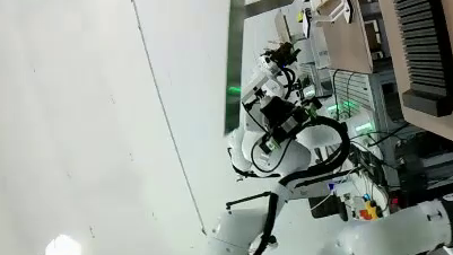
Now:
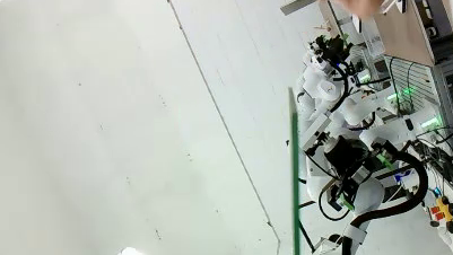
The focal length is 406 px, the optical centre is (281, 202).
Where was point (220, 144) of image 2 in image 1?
[163, 147]
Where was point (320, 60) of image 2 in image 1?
[268, 60]
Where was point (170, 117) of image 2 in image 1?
[117, 115]
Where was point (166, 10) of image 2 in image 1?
[129, 9]
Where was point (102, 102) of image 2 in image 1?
[54, 91]
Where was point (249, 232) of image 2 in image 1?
[182, 238]
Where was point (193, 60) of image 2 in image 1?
[148, 61]
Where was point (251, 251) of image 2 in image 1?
out of view
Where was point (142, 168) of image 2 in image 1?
[85, 162]
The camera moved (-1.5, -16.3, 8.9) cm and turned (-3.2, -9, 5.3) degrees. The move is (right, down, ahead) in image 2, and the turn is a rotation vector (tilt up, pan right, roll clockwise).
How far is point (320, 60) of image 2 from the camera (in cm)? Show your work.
Match in image 1: (268, 60)
Lens distortion: too large to triangulate
Estimated depth ≈ 181.6 cm
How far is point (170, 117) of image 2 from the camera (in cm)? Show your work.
Match in image 1: (117, 115)
Lens distortion: too large to triangulate
Estimated depth ≈ 512.4 cm
